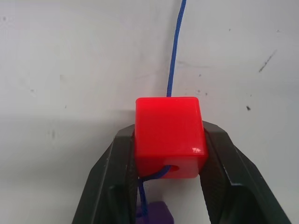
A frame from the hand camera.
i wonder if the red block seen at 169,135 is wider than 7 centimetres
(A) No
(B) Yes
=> (A)
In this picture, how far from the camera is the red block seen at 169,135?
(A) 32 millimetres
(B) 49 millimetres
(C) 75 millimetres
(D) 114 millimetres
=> (C)
